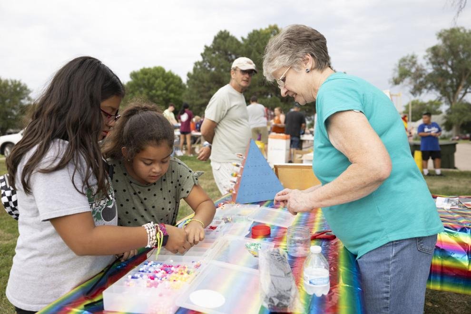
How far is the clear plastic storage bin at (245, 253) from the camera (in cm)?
142.0
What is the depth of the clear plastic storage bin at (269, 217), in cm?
201.4
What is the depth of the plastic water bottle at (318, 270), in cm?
110.2
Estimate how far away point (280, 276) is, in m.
1.000
